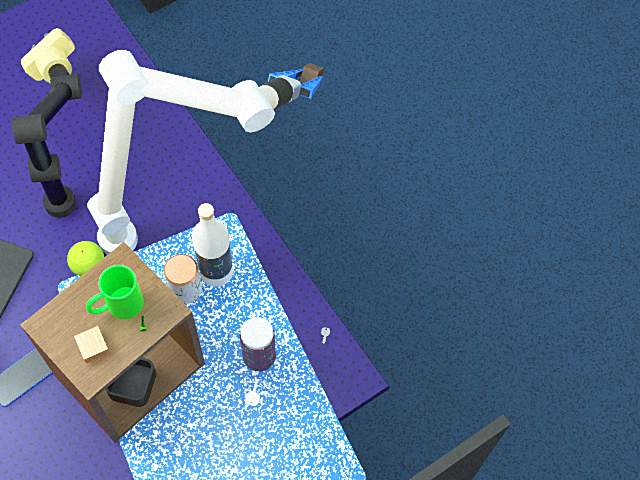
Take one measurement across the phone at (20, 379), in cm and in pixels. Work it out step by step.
Real size ≈ 6.7 cm
Edges: (10, 366), (28, 390)
Apparent size = √((28 − 10)² + (390 − 366)²) = 30 px
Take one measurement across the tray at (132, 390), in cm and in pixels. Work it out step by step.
Real size ≈ 9.8 cm
Edges: (119, 402), (155, 371)
Apparent size = √((155 − 119)² + (402 − 371)²) = 48 px
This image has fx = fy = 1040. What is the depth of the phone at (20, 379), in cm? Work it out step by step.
Distance = focal length × real size ÷ apparent size = 1040 × 6.7 ÷ 30 = 232.3 cm
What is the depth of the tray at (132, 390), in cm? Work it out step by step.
Distance = focal length × real size ÷ apparent size = 1040 × 9.8 ÷ 48 = 212.3 cm
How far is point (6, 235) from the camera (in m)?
2.355
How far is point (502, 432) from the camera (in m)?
1.732
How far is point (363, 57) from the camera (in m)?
3.692
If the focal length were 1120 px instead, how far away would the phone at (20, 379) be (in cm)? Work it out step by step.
Distance = focal length × real size ÷ apparent size = 1120 × 6.7 ÷ 30 = 250.1 cm
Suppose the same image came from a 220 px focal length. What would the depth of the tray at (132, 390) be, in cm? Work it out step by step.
Distance = focal length × real size ÷ apparent size = 220 × 9.8 ÷ 48 = 44.9 cm
